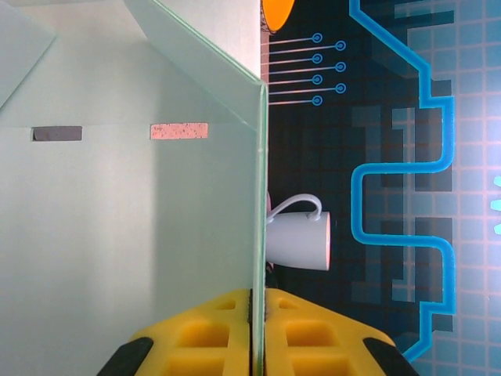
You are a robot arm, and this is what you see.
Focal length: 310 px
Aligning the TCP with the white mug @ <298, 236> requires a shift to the right.
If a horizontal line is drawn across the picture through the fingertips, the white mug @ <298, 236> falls above it.
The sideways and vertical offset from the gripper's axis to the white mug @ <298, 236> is 0.061 meters right and 0.166 meters down.
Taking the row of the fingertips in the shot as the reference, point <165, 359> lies below it.
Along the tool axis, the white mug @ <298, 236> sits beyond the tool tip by 0.275 meters.
